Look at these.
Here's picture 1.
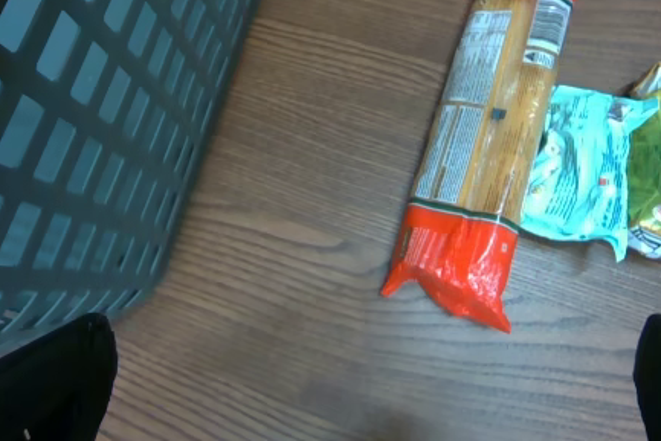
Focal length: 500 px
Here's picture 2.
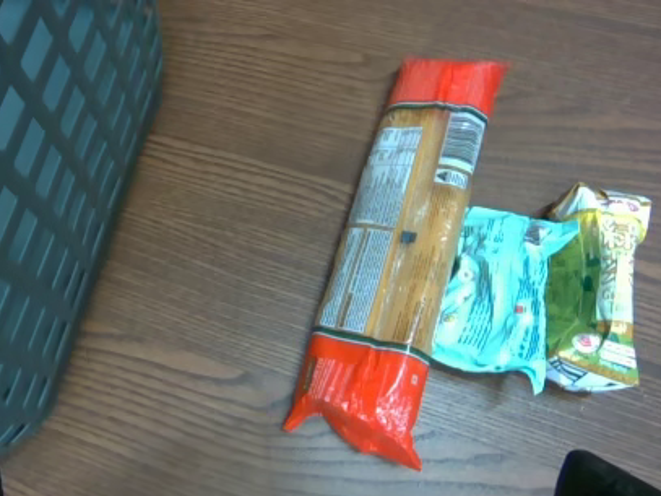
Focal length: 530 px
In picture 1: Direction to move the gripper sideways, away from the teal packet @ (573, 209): left.
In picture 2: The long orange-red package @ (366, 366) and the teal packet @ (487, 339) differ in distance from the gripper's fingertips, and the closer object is the long orange-red package.
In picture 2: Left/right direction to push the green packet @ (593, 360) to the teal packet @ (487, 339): left.
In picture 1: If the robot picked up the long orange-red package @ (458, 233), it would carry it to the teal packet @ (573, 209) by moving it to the right in the frame.
